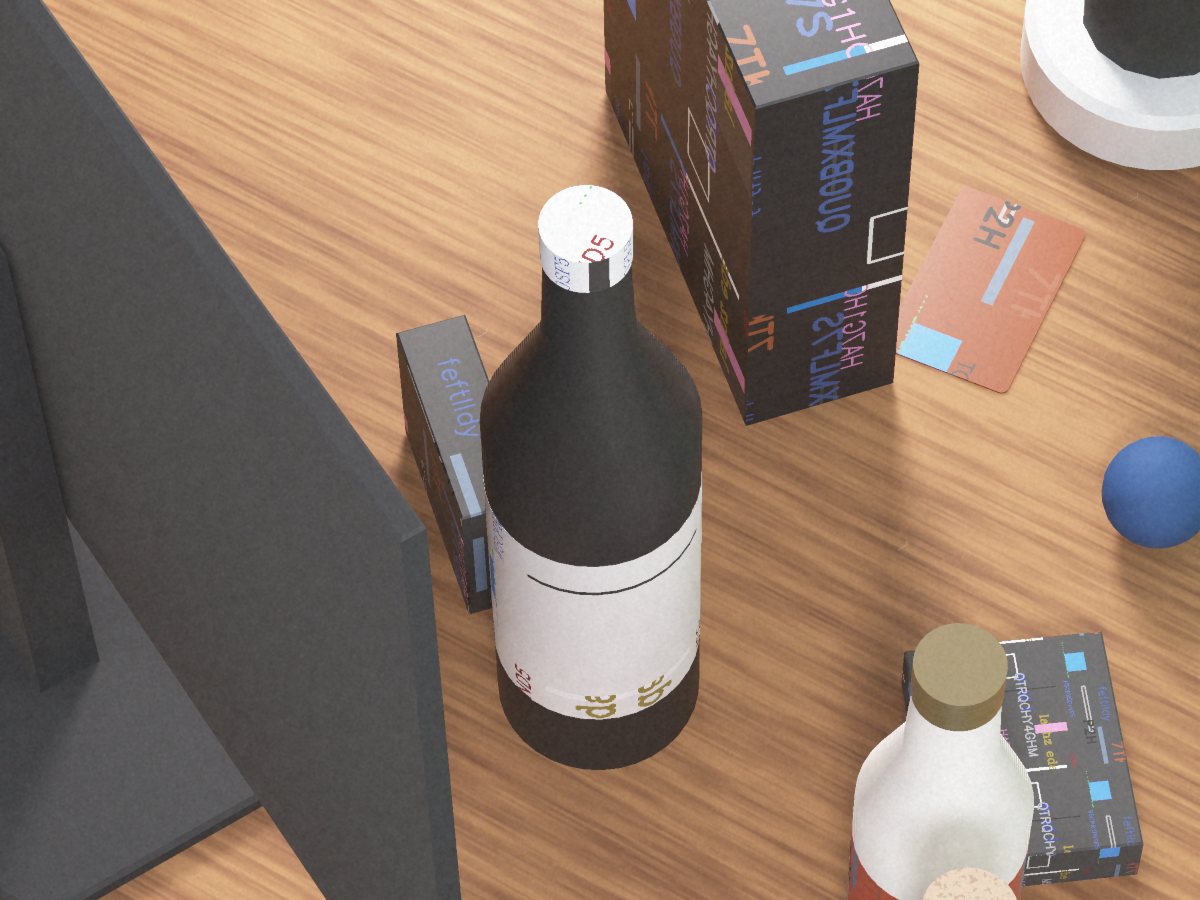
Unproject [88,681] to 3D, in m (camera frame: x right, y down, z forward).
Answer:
(-0.192, 0.087, 1.615)

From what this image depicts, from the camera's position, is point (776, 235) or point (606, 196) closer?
point (606, 196)

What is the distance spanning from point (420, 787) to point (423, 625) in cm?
9.6

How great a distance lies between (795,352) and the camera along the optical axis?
1.648 meters

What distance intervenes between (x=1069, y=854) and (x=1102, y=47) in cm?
35.5

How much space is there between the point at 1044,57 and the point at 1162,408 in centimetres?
15.6

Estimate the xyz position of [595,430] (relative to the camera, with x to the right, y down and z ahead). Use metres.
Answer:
(-0.001, -0.006, 1.426)

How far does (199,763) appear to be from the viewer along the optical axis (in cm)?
159.6

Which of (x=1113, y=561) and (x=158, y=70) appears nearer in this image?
(x=1113, y=561)

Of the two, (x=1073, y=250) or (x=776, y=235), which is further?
(x=1073, y=250)

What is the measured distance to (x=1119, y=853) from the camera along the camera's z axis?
61.41 inches

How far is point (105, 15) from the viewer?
5.883ft

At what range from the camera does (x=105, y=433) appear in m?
1.397

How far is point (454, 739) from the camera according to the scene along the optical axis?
1.611m

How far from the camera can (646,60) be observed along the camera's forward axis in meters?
1.667

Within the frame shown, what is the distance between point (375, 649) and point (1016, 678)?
44.7 cm

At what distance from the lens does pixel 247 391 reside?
118.6 cm
